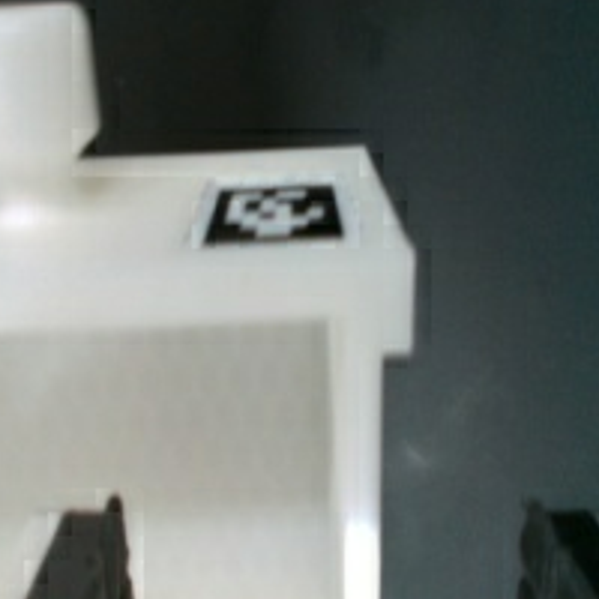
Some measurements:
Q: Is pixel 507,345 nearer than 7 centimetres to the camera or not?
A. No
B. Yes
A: A
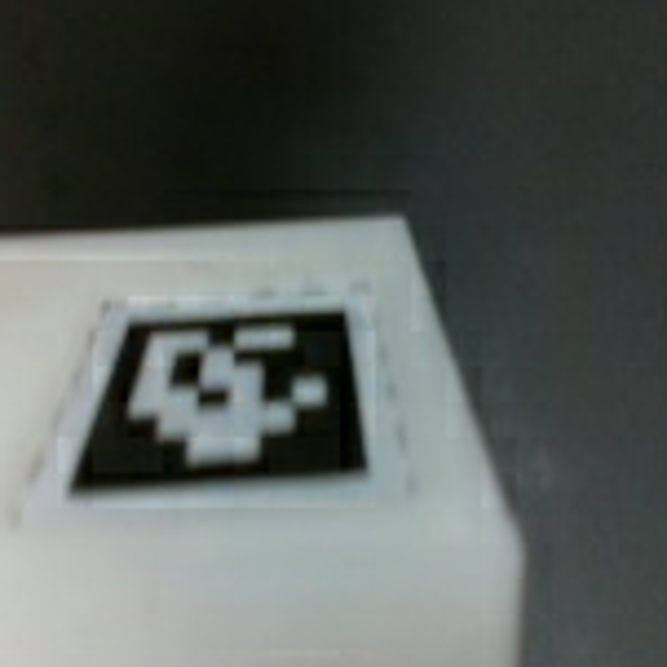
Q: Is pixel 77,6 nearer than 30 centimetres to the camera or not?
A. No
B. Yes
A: B
